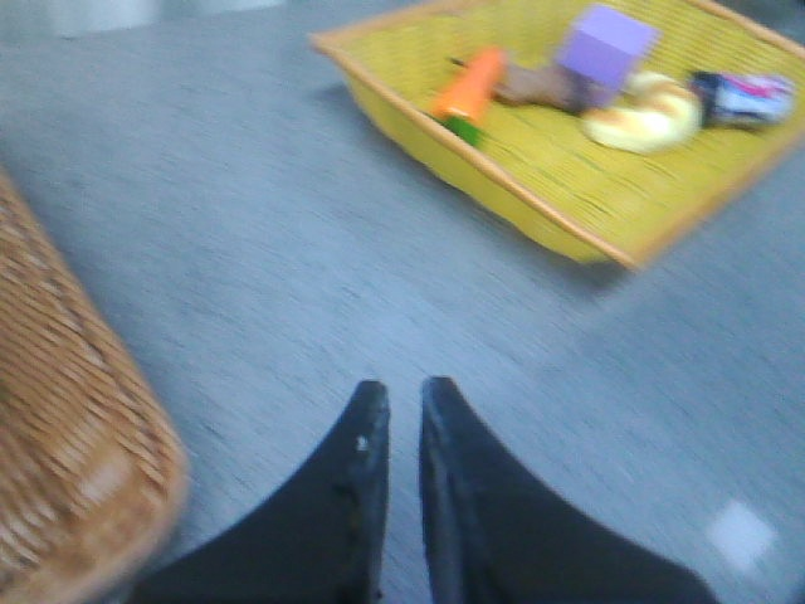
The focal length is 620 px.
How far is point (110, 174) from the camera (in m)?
0.398
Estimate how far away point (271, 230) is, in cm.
39.4
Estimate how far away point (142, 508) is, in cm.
20.5
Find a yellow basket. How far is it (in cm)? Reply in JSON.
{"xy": [594, 201], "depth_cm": 47.1}
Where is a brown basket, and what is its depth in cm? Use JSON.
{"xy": [93, 481], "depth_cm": 24.1}
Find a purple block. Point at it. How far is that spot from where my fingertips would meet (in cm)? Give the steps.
Where the fingertips would meet: pixel (401, 453), depth ~ 11.6 cm
Purple block: pixel (605, 44), depth ~ 53.7 cm
Ahead = object depth - fingertip depth = 53.7 - 11.6 = 42.1 cm
Right of the fingertips ~ 17.4 cm
Down from the fingertips ~ -23.3 cm
Total distance = sqrt(ahead**2 + right**2 + down**2) = sqrt(42.1**2 + 17.4**2 + (-23.3)**2) = 51.2 cm
